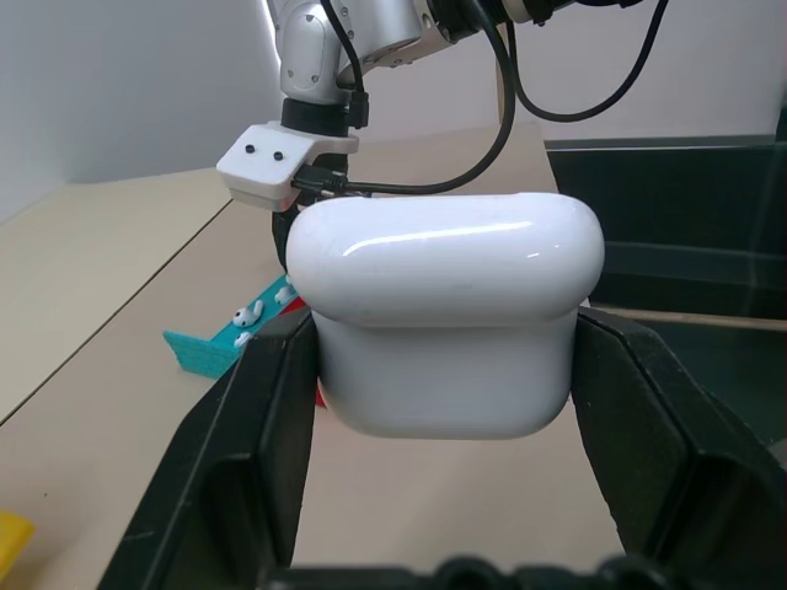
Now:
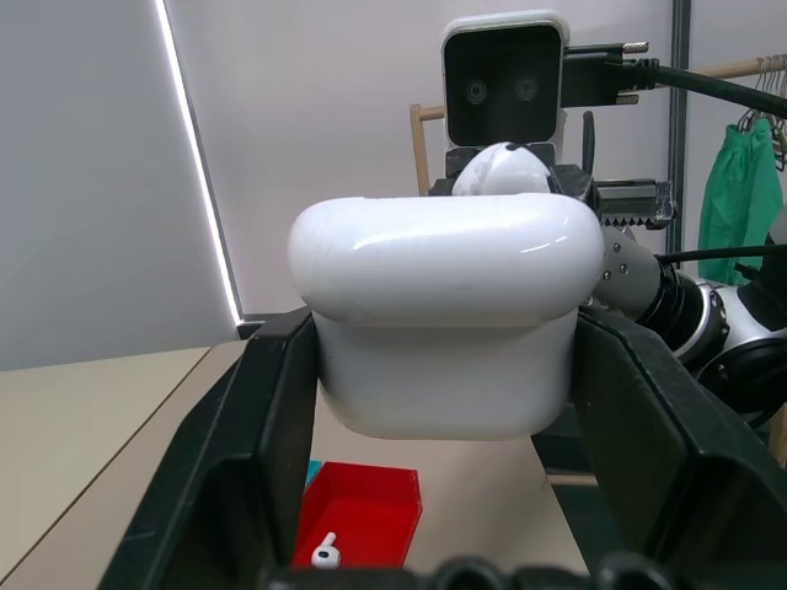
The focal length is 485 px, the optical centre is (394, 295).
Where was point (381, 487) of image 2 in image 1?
hidden
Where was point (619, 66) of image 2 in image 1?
out of view
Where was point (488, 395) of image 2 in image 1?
moved
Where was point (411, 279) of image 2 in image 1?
moved
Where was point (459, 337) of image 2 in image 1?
moved
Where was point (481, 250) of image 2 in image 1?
moved
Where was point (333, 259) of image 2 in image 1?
moved
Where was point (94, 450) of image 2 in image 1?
[176, 229]
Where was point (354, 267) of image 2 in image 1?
moved
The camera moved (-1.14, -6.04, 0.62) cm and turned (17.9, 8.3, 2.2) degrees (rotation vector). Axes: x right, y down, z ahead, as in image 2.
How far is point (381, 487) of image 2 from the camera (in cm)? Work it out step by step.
Match in image 1: hidden, so can't triangulate
Estimated depth: about 34.8 cm
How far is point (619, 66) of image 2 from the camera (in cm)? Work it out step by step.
Match in image 1: out of view, so can't triangulate
Estimated depth: about 17.2 cm
